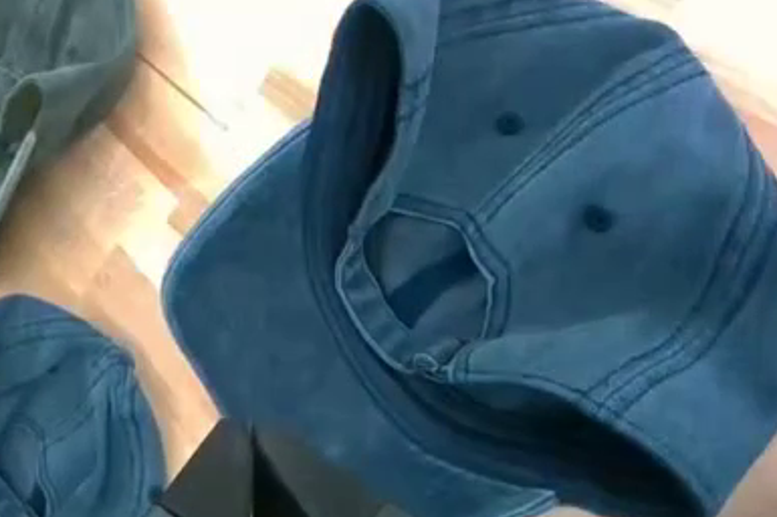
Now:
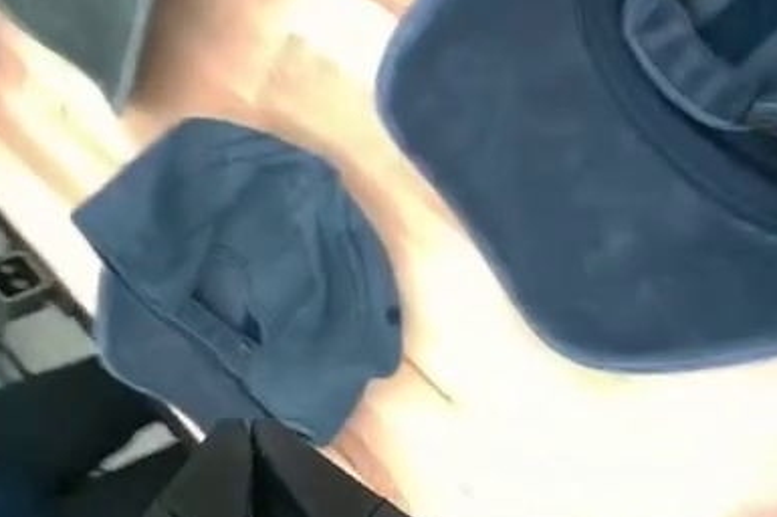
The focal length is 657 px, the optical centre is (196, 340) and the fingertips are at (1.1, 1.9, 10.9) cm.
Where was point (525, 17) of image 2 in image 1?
[273, 263]
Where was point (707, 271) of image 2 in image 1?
[387, 478]
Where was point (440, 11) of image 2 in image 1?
[209, 240]
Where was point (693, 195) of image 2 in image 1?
[380, 418]
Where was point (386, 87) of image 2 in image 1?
[170, 296]
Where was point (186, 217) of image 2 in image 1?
out of view
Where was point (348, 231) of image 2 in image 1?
[131, 412]
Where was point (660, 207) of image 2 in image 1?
[359, 424]
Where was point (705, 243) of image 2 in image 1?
[386, 456]
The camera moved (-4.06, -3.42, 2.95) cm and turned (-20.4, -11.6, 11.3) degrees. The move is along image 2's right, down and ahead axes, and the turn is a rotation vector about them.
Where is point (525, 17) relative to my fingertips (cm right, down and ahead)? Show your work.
In image 1: (273, 263)
Lens distortion: small
Corrected for the turn = (273, 263) rotated by (20.4, 11.6, -11.3) degrees = (386, -37)
Disparity in x = 386 - 525 = -139 px
Pixels from centre = 386 - 196 = 190 px
Depth = (focal length * move right - pixels from centre * move ahead) / disparity = (657 * (-4.06) - 190 * 2.95) / (-139) = (-2667.42 - 560.5) / (-139) = -3227.92 / (-139) = 23.2 cm
Right of the camera ~ 11.8 cm
Down from the camera ~ -11.6 cm
From the fingertips = (right, down, depth) - fingertips = (11.8, -11.6, 23.2) - (1.1, 1.9, 10.9) = (10.7, -13.5, 12.3) cm
If I closed now, would that point be between the fingertips? no
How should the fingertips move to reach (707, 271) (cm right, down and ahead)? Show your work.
In image 1: (387, 478)
Lens distortion: small
Corrected for the turn = (387, 478) rotated by (20.4, 11.6, -11.3) degrees = (545, 186)
Disparity in x = 545 - 707 = -162 px
Pixels from centre = 545 - 196 = 349 px
Depth = (focal length * move right - pixels from centre * move ahead) / disparity = (657 * (-4.06) - 349 * 2.95) / (-162) = (-2667.42 - 1029.55) / (-162) = -3696.97 / (-162) = 22.8 cm
Right of the camera ~ 18.0 cm
Down from the camera ~ -2.4 cm
From the fingertips = (right, down, depth) - fingertips = (18.0, -2.4, 22.8) - (1.1, 1.9, 10.9) = (16.9, -4.3, 11.9) cm
If I closed now, would that point be between the fingertips? no
